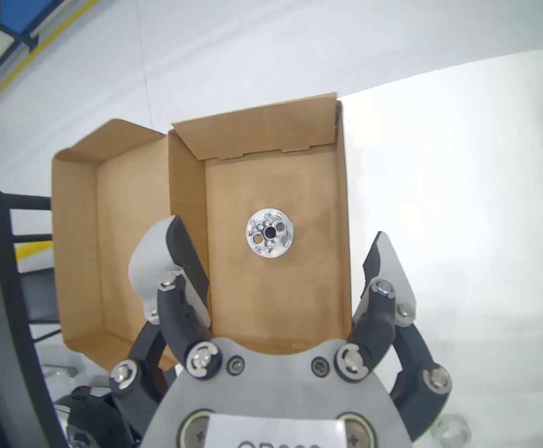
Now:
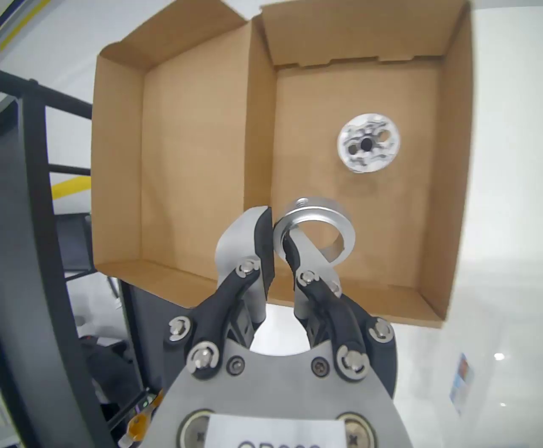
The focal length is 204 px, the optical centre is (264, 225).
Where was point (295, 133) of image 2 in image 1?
[224, 213]
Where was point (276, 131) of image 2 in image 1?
[209, 212]
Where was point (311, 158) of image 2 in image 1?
[239, 235]
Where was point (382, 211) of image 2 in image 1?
[303, 279]
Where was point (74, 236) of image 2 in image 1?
hidden
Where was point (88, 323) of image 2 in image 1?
[80, 374]
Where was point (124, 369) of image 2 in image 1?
[118, 420]
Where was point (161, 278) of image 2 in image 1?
[117, 354]
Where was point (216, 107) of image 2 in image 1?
[149, 204]
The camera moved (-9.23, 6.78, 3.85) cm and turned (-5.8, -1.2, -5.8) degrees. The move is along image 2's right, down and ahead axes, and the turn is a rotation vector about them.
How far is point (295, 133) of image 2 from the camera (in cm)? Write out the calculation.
In image 1: (224, 213)
Lens distortion: small
Corrected for the turn = (224, 213) rotated by (5.8, 1.2, 5.8) degrees = (230, 188)
Shift in x = 230 − 295 = -65 px
Pixels from centre = 230 − 264 = -34 px
Depth = (focal length × move right − pixels from centre × move ahead) / shift = (204 × (-9.23) − (-34) × 3.85) / (-65) = (-1882.92 − (-130.9)) / (-65) = -1752.02 / (-65) = 27.0 cm
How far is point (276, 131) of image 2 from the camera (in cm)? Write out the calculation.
In image 1: (209, 212)
Lens distortion: small
Corrected for the turn = (209, 212) rotated by (5.8, 1.2, 5.8) degrees = (216, 186)
Shift in x = 216 − 276 = -60 px
Pixels from centre = 216 − 264 = -48 px
Depth = (focal length × move right − pixels from centre × move ahead) / shift = (204 × (-9.23) − (-48) × 3.85) / (-60) = (-1882.92 − (-184.8)) / (-60) = -1698.12 / (-60) = 28.3 cm
